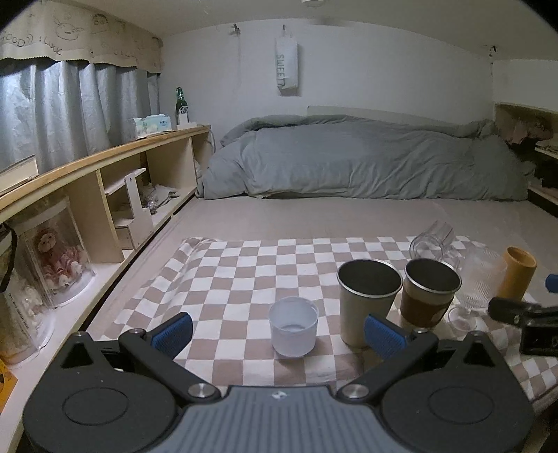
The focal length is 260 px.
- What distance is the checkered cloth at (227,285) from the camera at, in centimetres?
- The camera is 47.6 centimetres from the checkered cloth at (227,285).
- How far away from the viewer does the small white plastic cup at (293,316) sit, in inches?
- Looks like 14.4 inches.
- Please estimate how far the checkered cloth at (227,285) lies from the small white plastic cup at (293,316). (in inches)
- About 6.4 inches apart.
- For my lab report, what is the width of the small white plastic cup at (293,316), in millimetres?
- Just about 58 millimetres.
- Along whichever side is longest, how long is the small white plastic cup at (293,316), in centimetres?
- close to 8.5 centimetres
